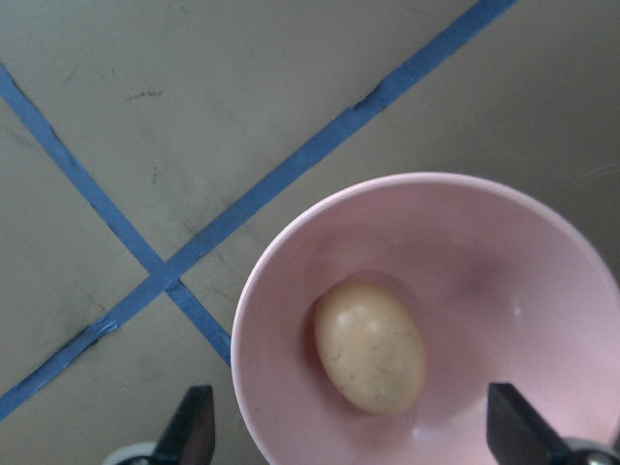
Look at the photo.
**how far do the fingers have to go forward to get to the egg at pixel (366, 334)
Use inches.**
0.7 in

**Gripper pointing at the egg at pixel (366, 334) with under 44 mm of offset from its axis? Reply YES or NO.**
YES

